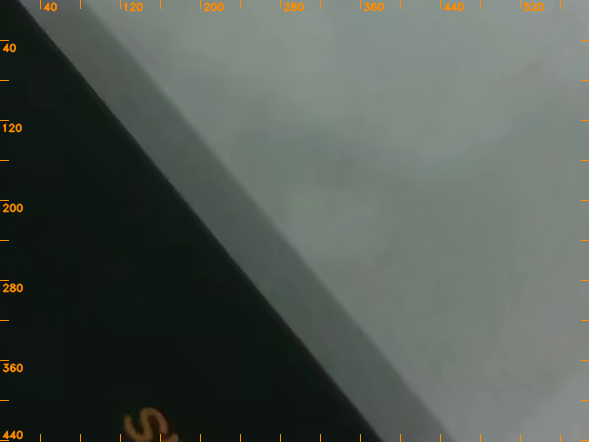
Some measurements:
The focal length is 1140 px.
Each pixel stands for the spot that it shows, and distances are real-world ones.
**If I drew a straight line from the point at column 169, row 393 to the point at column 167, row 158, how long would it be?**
around 77 mm

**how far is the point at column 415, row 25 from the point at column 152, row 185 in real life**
around 66 mm

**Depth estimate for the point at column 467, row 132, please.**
around 230 mm

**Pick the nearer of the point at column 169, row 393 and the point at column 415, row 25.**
the point at column 169, row 393

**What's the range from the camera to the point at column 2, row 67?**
around 208 mm

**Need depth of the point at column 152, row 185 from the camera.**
around 211 mm

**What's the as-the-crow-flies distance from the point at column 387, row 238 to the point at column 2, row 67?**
around 81 mm

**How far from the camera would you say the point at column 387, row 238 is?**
around 229 mm

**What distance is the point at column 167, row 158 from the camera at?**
around 240 mm

